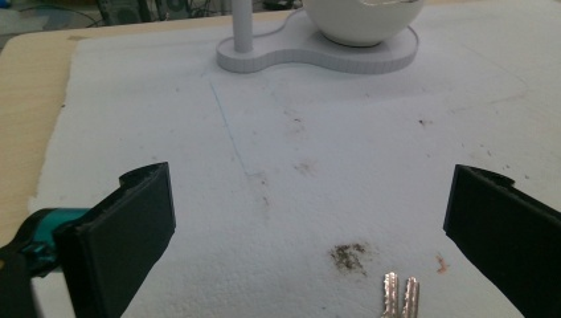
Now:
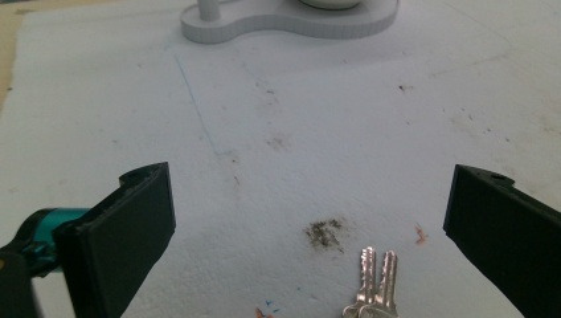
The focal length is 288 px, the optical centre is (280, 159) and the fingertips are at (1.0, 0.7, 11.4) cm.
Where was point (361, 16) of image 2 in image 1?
[383, 54]
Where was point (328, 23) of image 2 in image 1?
[352, 59]
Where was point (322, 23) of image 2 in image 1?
[346, 58]
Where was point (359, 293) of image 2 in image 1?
[383, 316]
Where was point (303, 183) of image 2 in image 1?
[328, 207]
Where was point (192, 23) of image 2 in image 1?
[227, 53]
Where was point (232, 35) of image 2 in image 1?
[262, 66]
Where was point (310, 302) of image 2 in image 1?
out of view
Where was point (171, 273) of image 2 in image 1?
[203, 285]
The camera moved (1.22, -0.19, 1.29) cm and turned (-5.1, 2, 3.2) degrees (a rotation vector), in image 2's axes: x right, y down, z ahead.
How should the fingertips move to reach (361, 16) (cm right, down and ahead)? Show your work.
In image 1: (383, 54)
Lens distortion: small
Corrected for the turn = (383, 54) rotated by (5.1, -2, -3.2) degrees = (369, 20)
Parallax in x = 369 - 361 = 8 px, too small to triangulate
Depth by eye ~ 30.4 cm
Right of the camera = (x - centre x) * depth / focal length = (361 - 280) * 30.4 / 288 = 8.6 cm
Down from the camera = (y - centre y) * depth / focal length = (16 - 159) * 30.4 / 288 = -15.1 cm
From the fingertips = (right, down, depth) - fingertips = (8.6, -15.1, 30.4) - (1.0, 0.7, 11.4) = (7.6, -15.8, 19.0) cm
If I closed now, would that point be between the fingertips? no
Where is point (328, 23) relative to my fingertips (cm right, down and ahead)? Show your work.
In image 1: (352, 59)
Lens distortion: small
Corrected for the turn = (352, 59) rotated by (5.1, -2, -3.2) degrees = (337, 26)
Parallax in x = 337 - 328 = 9 px, too small to triangulate
Depth by eye ~ 29.1 cm
Right of the camera = (x - centre x) * depth / focal length = (328 - 280) * 29.1 / 288 = 4.9 cm
Down from the camera = (y - centre y) * depth / focal length = (23 - 159) * 29.1 / 288 = -13.7 cm
From the fingertips = (right, down, depth) - fingertips = (4.9, -13.7, 29.1) - (1.0, 0.7, 11.4) = (3.9, -14.4, 17.7) cm
If I closed now, would that point be between the fingertips? no
